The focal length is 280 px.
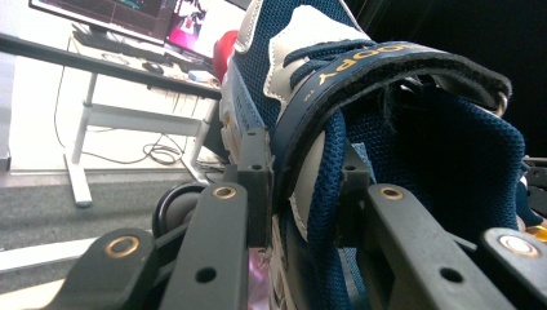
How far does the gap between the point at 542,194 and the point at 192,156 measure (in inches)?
79.61

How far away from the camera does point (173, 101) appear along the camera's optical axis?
6.720 ft

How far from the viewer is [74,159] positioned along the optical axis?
5.143 ft

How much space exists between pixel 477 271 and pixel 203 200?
0.199ft

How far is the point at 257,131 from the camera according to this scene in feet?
0.360

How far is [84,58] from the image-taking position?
32.27 inches

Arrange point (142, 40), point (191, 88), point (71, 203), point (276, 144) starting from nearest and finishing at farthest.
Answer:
point (276, 144), point (191, 88), point (71, 203), point (142, 40)

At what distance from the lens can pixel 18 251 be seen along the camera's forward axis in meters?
1.057

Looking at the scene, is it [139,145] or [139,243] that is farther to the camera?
[139,145]

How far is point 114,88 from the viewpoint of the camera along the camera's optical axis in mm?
1767

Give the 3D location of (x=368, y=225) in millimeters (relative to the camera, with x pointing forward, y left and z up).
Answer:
(76, -26, -19)

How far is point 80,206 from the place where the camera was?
53.81 inches

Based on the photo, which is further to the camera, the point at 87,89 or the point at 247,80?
the point at 87,89

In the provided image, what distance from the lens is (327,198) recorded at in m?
0.082

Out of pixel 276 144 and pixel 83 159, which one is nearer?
pixel 276 144

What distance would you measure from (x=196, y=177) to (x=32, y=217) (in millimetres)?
960

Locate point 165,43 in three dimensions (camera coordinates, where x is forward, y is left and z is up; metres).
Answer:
(1.590, 0.613, 0.636)

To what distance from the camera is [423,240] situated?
0.058m

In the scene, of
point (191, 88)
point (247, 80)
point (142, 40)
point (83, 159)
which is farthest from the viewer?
point (83, 159)

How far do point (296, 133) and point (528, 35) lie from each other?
1789mm

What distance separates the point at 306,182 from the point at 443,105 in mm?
76

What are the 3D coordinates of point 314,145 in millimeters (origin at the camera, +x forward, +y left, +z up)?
(89, -13, 3)

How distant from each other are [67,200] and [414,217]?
1681 millimetres
